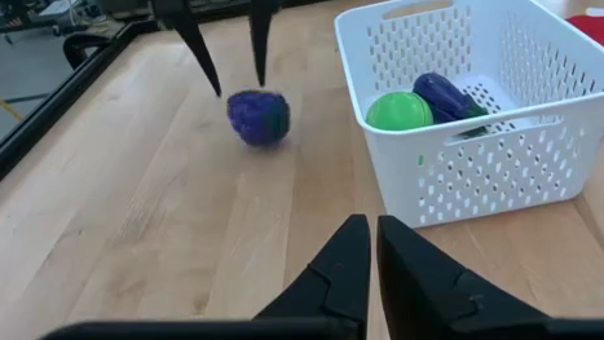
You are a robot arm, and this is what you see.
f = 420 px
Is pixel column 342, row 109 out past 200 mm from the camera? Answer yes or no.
Yes
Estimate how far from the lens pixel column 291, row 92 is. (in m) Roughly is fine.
0.44 m
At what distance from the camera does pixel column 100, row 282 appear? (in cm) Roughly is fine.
30 cm
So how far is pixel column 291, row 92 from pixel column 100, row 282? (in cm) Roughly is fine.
25 cm
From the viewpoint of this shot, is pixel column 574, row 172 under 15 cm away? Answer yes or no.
No
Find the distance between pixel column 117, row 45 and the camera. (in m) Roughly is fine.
0.64 m
